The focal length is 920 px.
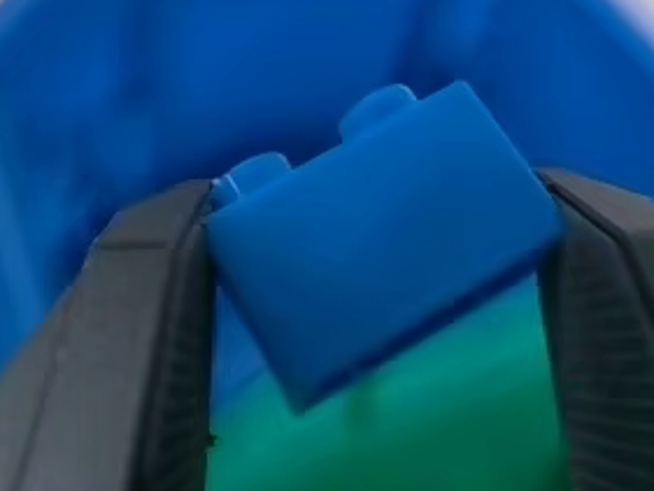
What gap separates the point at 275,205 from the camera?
91 mm

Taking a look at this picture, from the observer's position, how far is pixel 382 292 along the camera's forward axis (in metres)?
0.088

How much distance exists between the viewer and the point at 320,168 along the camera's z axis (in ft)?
0.300

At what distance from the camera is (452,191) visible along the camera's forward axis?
9.0cm

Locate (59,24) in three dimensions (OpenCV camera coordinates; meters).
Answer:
(-0.059, -0.049, 0.198)

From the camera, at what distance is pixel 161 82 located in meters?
0.224

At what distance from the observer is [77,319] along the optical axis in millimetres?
72

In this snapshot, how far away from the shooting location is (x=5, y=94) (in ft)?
0.665

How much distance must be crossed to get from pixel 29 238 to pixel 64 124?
0.135ft

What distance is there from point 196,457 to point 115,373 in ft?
0.053

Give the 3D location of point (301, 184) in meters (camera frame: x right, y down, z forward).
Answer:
(-0.003, -0.006, 0.091)

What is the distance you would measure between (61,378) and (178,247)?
19 mm

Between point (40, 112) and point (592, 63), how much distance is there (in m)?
0.141

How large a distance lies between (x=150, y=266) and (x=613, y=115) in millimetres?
185

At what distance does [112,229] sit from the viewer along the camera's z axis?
8.6 centimetres

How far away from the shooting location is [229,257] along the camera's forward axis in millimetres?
90

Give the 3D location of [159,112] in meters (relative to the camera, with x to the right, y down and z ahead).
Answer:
(-0.042, -0.034, 0.231)
